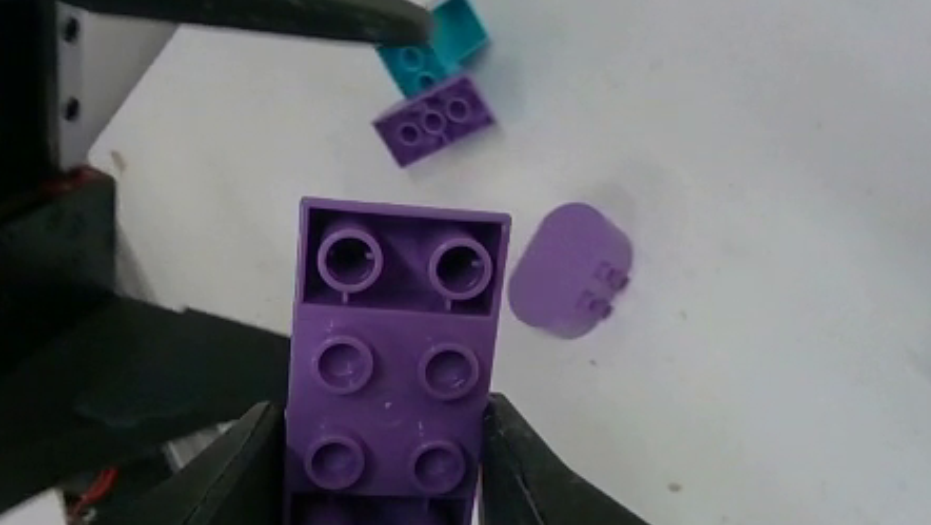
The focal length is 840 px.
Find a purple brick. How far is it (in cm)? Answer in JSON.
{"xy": [384, 344], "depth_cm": 12.7}
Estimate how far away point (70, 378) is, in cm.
20.5
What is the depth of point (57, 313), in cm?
22.0
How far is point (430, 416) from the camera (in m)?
0.131
